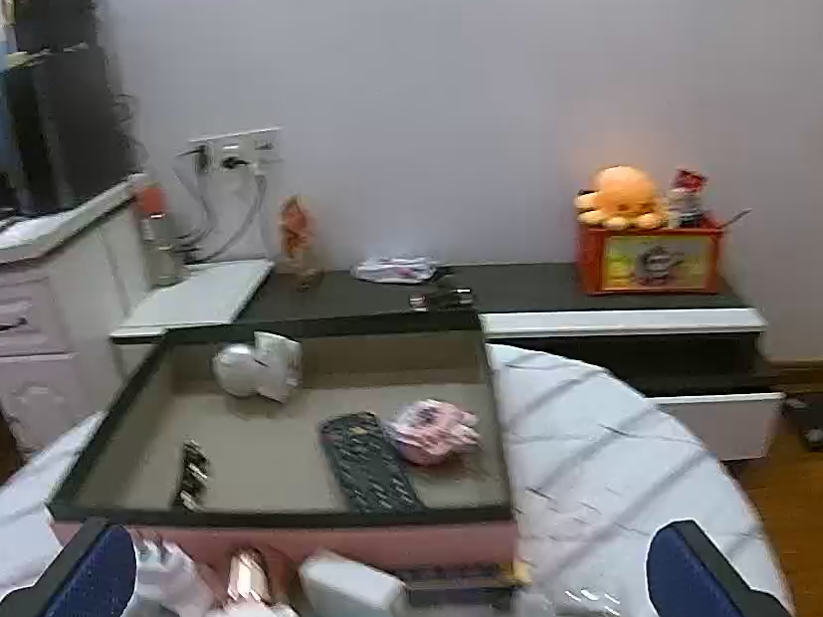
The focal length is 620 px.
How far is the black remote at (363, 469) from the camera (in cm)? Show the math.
Actual span ≈ 4.5 cm
Edge pixels: (338, 482), (397, 454)
Apparent span = √((397 - 338)² + (482 - 454)²) = 65 px
Distance = focal length · actual span / apparent span = 620 · 4.5 / 65 = 42.9 cm
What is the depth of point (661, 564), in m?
0.101
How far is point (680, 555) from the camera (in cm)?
9.4
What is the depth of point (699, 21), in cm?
118.9
